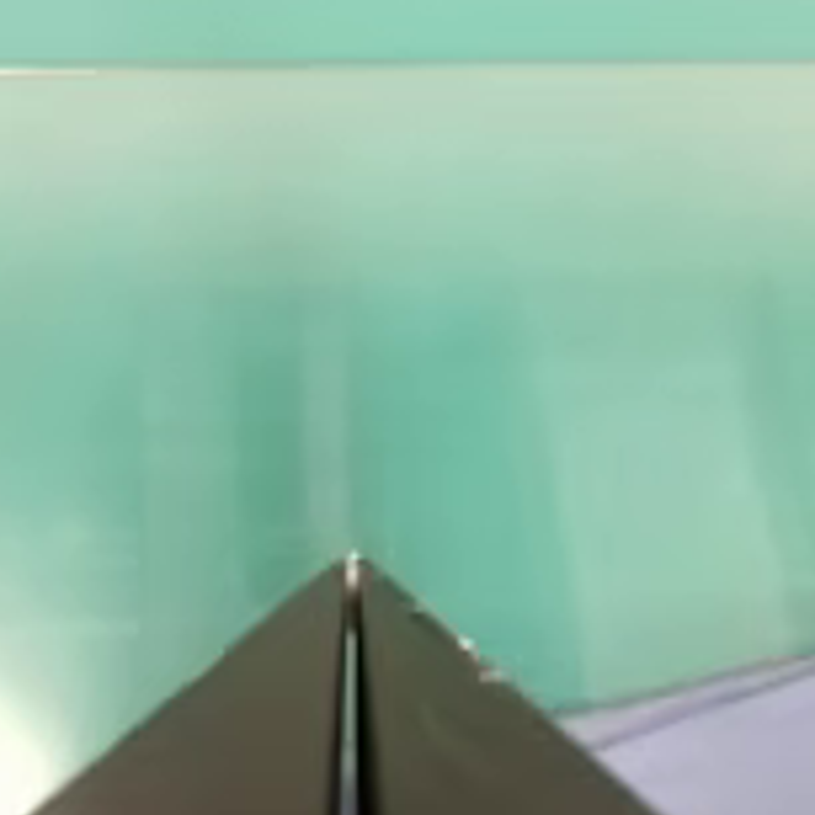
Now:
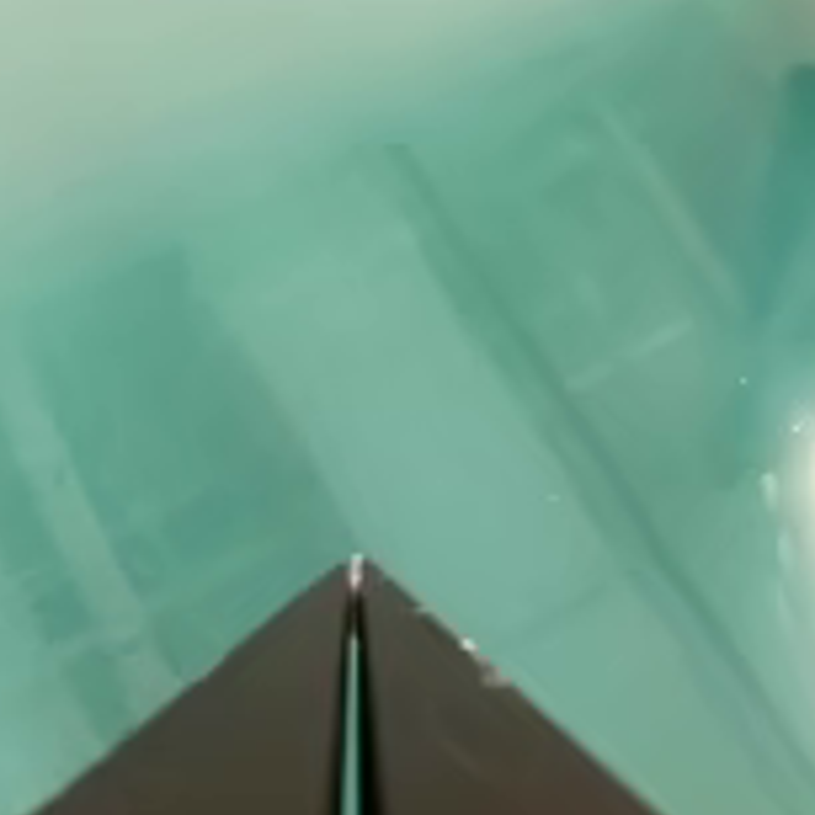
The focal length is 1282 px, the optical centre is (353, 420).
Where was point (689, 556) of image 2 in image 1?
out of view
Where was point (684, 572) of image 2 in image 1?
out of view
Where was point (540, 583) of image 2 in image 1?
out of view
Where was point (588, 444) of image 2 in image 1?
out of view
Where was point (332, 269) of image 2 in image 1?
out of view
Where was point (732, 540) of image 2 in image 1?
out of view
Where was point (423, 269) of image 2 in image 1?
out of view
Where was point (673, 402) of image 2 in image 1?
out of view
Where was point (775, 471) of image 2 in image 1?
out of view
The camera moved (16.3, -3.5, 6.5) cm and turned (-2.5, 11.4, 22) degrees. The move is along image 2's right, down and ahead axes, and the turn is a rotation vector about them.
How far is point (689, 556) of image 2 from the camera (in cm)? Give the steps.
Match in image 1: out of view, so can't triangulate
Depth ~ 48.9 cm
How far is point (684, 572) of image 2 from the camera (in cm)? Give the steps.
Match in image 1: out of view, so can't triangulate
Depth ~ 48.6 cm
